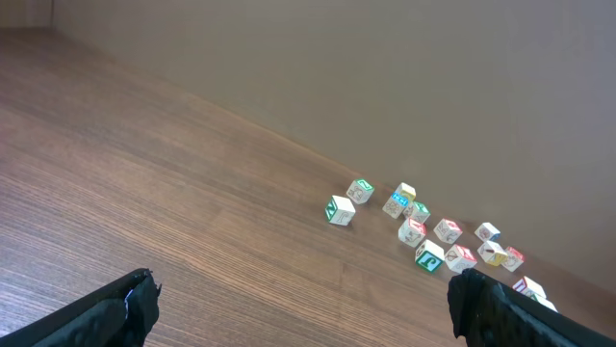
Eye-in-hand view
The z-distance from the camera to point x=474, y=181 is 62.4 centimetres.
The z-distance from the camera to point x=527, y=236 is 66.2 centimetres.
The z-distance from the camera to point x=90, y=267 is 24.8 centimetres.
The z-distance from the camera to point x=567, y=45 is 49.7 centimetres.
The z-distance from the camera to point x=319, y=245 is 39.7 centimetres.
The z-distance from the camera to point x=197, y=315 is 25.5 centimetres.
